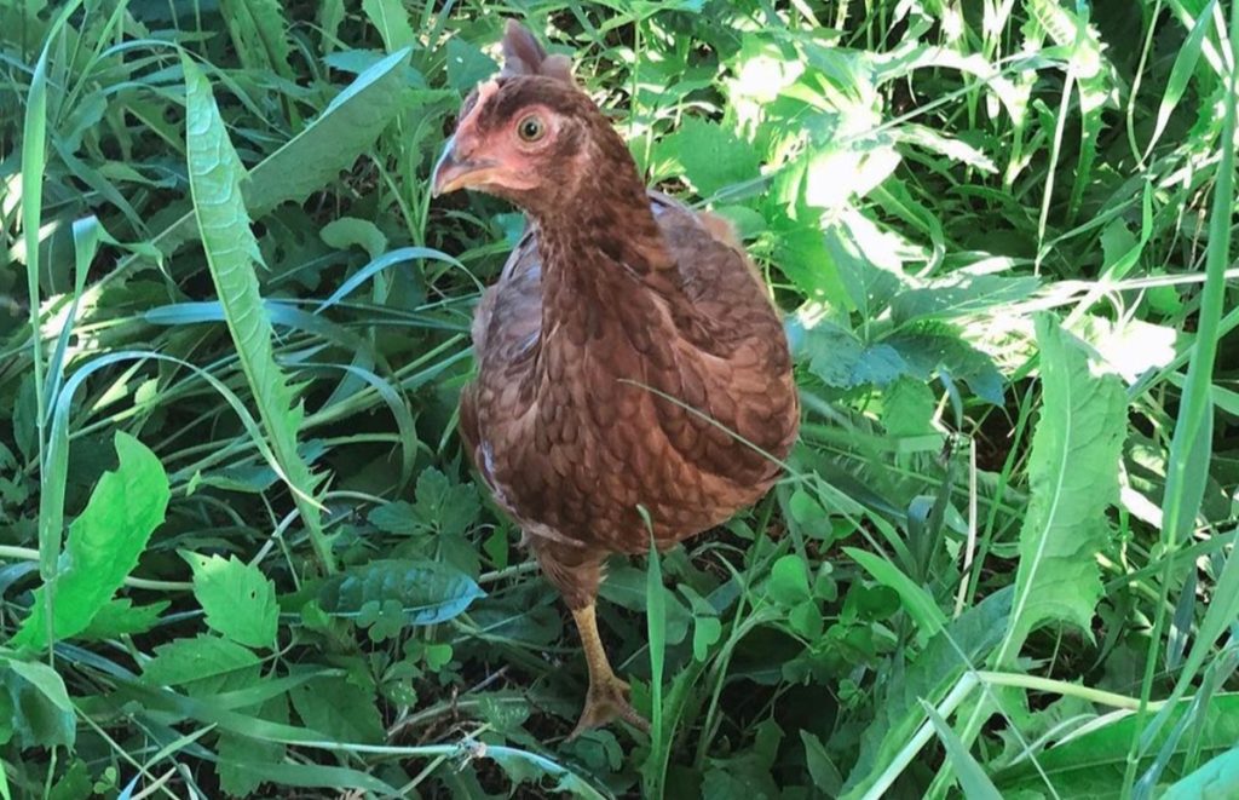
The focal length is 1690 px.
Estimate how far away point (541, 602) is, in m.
1.15
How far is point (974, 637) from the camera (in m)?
0.85
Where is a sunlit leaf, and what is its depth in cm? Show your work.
Position in the image: (1067, 490)
Opposite edges: (1013, 659), (1082, 350)
Size in the image = √((1082 − 1013)² + (659 − 350)²) = 317 px
Physical size ≈ 15.0 cm
Distance = focal length × physical size ÷ size in the image = 1690 × 15.0 ÷ 317 = 80.0 cm
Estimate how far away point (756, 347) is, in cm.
100.2
